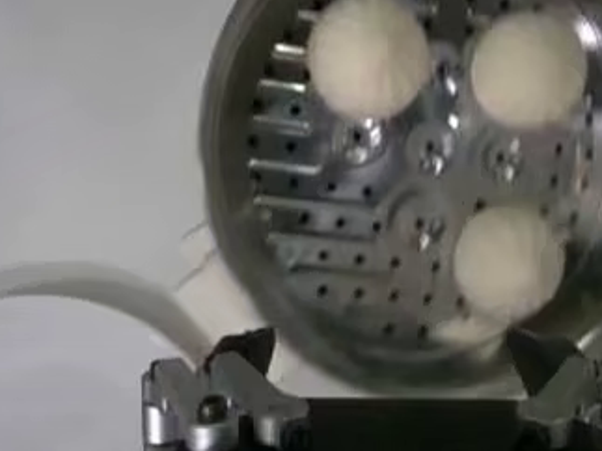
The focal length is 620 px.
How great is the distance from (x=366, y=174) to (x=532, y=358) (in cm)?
22.6

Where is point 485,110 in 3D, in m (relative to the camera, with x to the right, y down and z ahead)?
(0.124, -0.077, 0.403)

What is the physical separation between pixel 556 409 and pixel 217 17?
0.455m

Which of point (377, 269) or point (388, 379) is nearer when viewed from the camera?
point (388, 379)

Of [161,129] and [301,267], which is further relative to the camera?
[161,129]

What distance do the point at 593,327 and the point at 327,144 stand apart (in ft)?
0.664

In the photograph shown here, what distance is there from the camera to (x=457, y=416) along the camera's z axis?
16.0cm

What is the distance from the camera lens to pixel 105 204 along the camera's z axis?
1.745 feet

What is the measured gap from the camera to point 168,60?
1.727 feet

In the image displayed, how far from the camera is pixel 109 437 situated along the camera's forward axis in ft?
1.788

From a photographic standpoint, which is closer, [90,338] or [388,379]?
[388,379]

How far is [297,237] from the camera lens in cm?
40.7

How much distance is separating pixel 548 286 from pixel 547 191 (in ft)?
0.228

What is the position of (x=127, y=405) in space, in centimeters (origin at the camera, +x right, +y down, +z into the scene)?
(-14.4, 15.0, 54.1)

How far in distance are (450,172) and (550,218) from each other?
0.081 meters

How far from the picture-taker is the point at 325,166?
1.316 feet

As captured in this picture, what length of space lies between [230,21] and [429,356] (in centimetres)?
24.9

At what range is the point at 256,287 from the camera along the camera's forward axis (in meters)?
0.346

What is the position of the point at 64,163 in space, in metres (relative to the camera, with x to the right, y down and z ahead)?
(-0.192, -0.052, 0.525)

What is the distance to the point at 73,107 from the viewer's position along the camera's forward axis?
0.522 m

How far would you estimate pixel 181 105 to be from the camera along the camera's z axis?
53.1 centimetres

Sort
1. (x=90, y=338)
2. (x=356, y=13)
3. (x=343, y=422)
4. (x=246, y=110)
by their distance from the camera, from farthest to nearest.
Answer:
1. (x=90, y=338)
2. (x=246, y=110)
3. (x=356, y=13)
4. (x=343, y=422)

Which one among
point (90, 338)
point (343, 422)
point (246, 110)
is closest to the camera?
point (343, 422)
